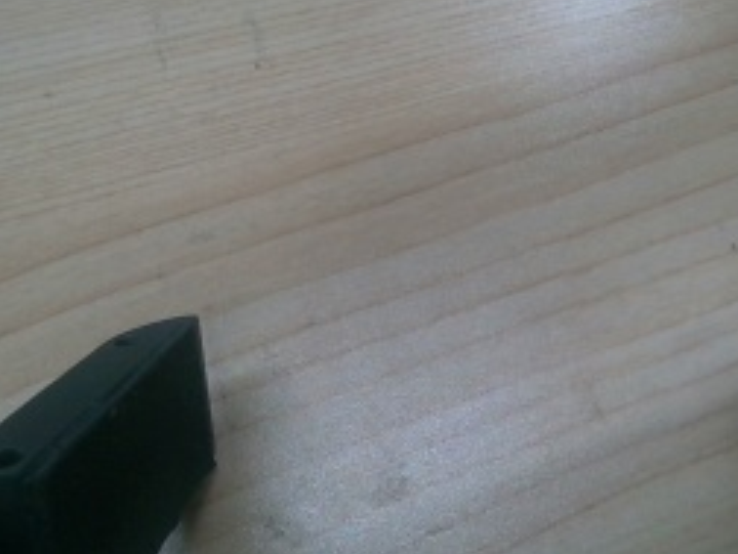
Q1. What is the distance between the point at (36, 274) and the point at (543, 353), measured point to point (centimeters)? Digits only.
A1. 9.0

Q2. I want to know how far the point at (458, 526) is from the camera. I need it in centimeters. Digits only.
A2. 9.1

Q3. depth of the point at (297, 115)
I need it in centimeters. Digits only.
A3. 13.3

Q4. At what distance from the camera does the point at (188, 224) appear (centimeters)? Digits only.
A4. 12.2

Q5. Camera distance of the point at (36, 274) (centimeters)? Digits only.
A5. 12.0

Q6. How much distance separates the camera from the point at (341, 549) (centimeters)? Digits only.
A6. 9.2

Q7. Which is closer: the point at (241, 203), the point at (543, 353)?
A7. point at (543, 353)

